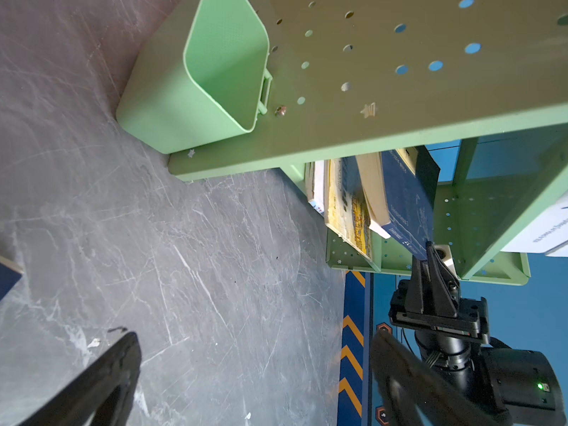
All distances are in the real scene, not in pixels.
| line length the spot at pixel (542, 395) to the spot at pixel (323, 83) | 40.3 centimetres |
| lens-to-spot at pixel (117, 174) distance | 17.9 centimetres |
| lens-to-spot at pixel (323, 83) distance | 16.2 centimetres |
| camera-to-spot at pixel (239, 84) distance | 18.9 centimetres |
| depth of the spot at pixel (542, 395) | 30.5 centimetres |
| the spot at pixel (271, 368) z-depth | 37.7 centimetres |
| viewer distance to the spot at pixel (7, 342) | 12.3 centimetres |
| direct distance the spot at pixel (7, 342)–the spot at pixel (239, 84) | 22.0 centimetres |
